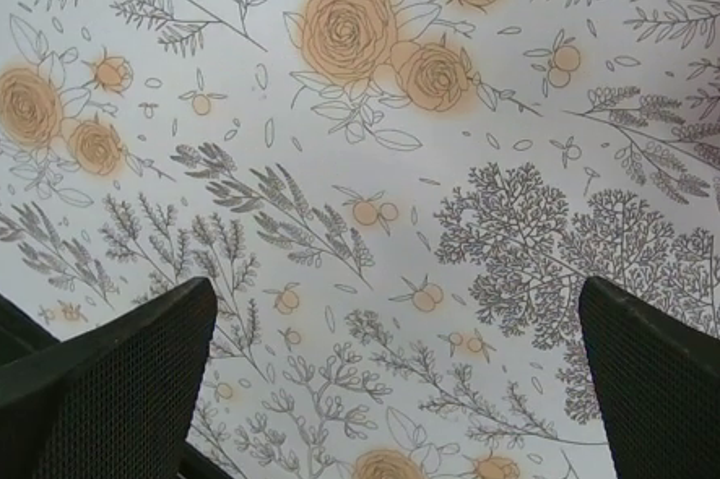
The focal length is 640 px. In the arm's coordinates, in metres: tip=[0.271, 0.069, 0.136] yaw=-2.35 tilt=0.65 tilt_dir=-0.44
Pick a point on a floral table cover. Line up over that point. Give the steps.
Floral table cover: at (395, 75)
Going straight down, the gripper lands at: (473, 178)
Gap right in the picture ≈ -0.033 m
Gap up in the picture ≈ 0.042 m
Picture right, in the arm's axes = (cos(yaw), sin(yaw)) = (cos(-2.35), sin(-2.35)) = (-0.703, -0.711)
Picture up, in the arm's axes = (-sin(yaw), cos(yaw)) = (0.711, -0.703)
Move = gap right × picture right + gap up × picture up = -0.033 × (-0.703, -0.711) + 0.042 × (0.711, -0.703) = (0.053, -0.006) m
Target = tip + move = (0.271, 0.069) + (0.053, -0.006) = (0.324, 0.063) m
Distance to move = √(0.053² + (-0.006)²) = 0.053 m
Lined up to begin with (within 0.02 m)? 0.053 ≥ 0.02, so no
